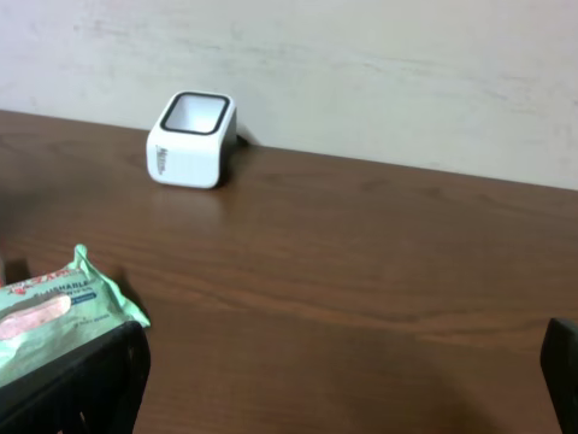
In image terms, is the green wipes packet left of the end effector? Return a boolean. true
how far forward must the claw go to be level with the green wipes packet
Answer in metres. ~0.123 metres
